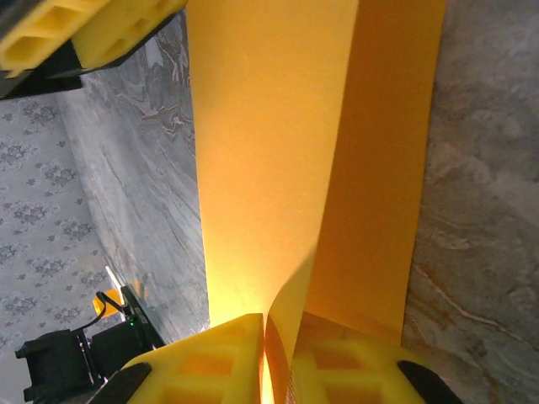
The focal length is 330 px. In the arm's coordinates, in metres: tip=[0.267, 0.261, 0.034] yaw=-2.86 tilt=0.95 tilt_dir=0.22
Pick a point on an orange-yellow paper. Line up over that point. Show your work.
Orange-yellow paper: at (296, 79)
Where the gripper would land: (309, 307)
Offset right in the picture ≈ -0.010 m
Offset up in the picture ≈ 0.065 m
Picture right, in the arm's axes = (cos(yaw), sin(yaw)) = (cos(-2.86), sin(-2.86)) = (-0.961, -0.278)
Picture up, in the arm's axes = (-sin(yaw), cos(yaw)) = (0.278, -0.961)
Move = offset right × picture right + offset up × picture up = -0.010 × (-0.961, -0.278) + 0.065 × (0.278, -0.961) = (0.028, -0.060) m
Goal = tip + move = (0.267, 0.261) + (0.028, -0.060) = (0.295, 0.201) m
Length of the move = √(0.028² + (-0.060)²) = 0.066 m
Already lined up (within 0.02 m)? 0.066 ≥ 0.02, so no
